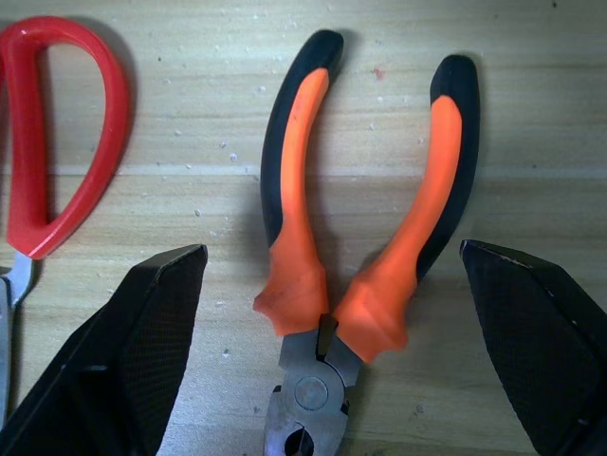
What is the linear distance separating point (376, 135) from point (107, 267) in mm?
99

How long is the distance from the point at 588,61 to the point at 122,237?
0.159m

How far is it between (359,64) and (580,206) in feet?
0.264

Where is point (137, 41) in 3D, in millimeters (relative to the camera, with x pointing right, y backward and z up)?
(-57, -134, 67)

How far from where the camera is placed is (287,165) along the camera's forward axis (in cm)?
11.4

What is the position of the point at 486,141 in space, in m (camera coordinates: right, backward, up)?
(0.058, -0.114, 0.027)

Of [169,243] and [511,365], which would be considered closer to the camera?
[511,365]

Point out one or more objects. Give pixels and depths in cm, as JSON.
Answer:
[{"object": "pliers", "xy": [402, 249], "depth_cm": 10.4}]

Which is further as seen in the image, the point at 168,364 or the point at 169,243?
the point at 169,243

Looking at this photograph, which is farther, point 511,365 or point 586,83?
point 586,83

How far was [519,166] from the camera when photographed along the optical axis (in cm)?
11.2

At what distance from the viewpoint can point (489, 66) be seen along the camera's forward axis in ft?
0.385

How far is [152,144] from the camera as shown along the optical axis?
12.9 cm

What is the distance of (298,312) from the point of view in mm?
105

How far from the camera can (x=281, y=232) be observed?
0.364 ft

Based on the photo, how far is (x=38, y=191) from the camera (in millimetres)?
132

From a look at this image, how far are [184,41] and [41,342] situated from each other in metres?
0.115

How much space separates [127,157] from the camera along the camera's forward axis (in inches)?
5.07
